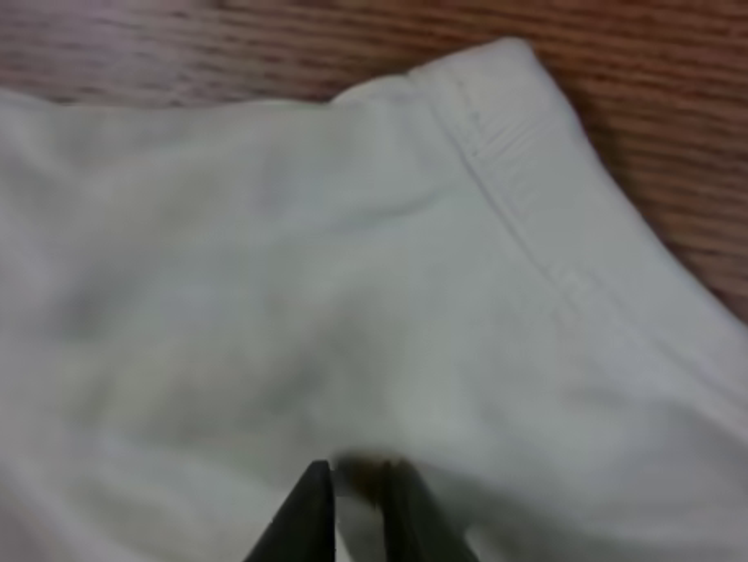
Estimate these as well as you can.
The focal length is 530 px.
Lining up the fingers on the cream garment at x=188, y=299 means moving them 3 centimetres left and 3 centimetres up.
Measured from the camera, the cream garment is 10 centimetres away.
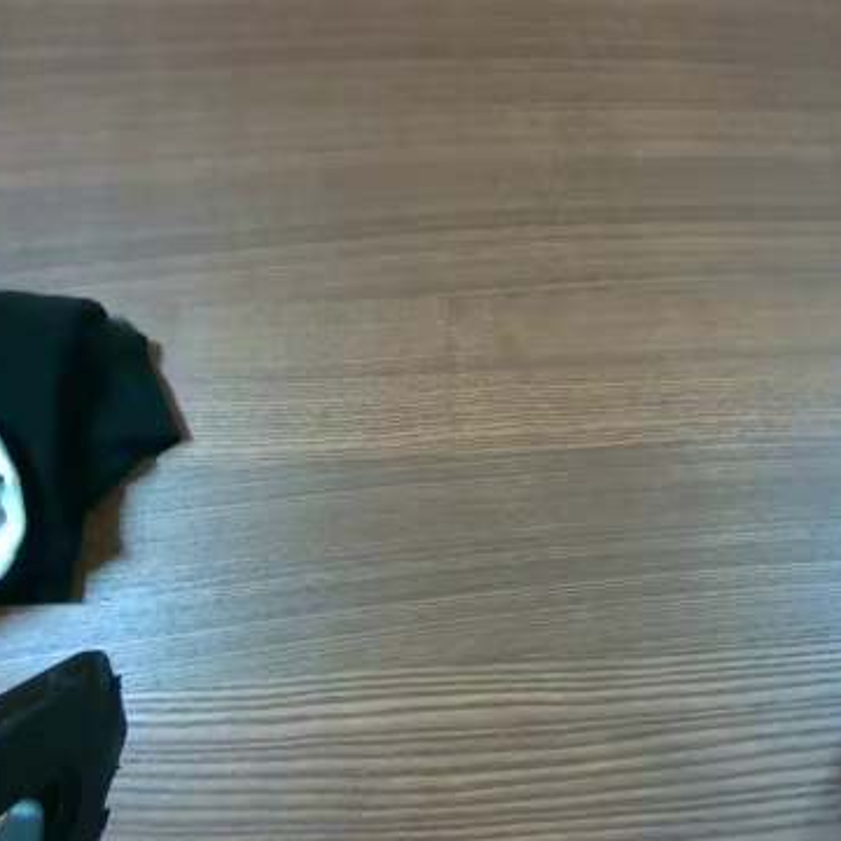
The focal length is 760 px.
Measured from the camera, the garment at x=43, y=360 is 38 centimetres away.
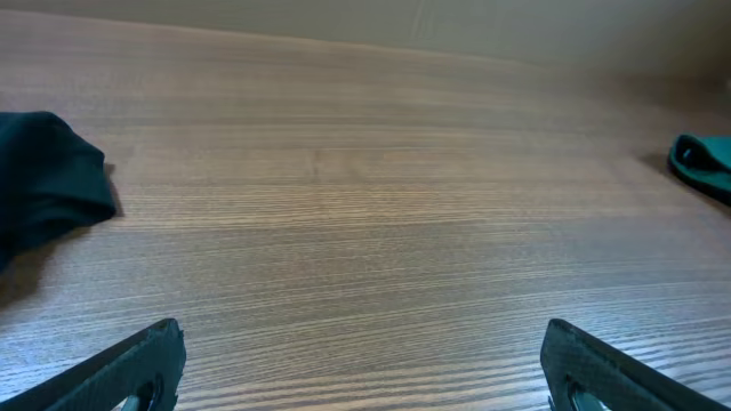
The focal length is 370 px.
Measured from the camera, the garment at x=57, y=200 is 24 centimetres away.
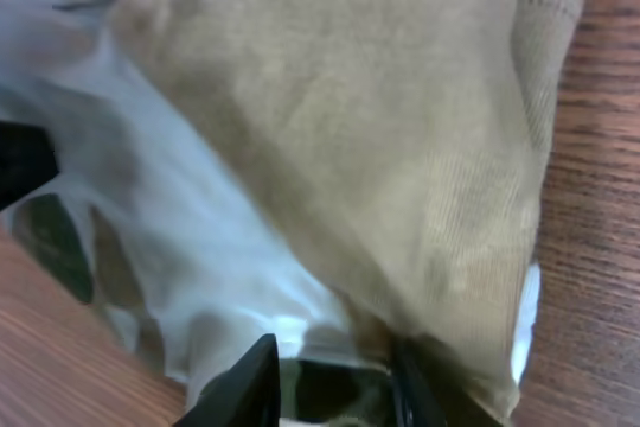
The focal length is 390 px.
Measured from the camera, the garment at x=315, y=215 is 10 centimetres away.
